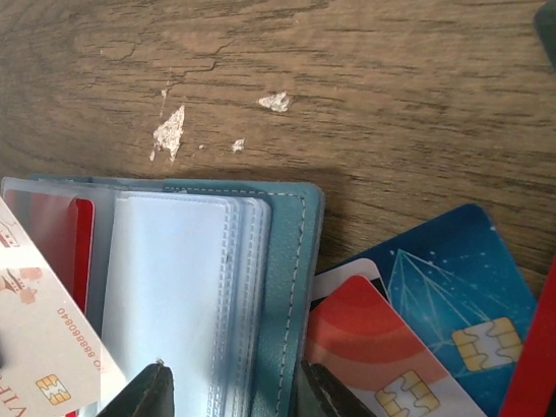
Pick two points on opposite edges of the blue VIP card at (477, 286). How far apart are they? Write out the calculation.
Physical span ≈ 2.4 cm
Opposite edges: (421, 339), (510, 256)
Apparent span = √((510 - 421)² + (339 - 256)²) = 122 px
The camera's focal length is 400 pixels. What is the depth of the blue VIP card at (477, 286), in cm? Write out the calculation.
Distance = focal length × physical span / apparent span = 400 × 2.4 / 122 = 7.9 cm
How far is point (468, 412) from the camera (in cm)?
7.8
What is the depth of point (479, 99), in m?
0.080
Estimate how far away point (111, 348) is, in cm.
13.4
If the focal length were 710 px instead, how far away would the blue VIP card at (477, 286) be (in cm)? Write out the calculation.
Distance = focal length × physical span / apparent span = 710 × 2.4 / 122 = 14.0 cm
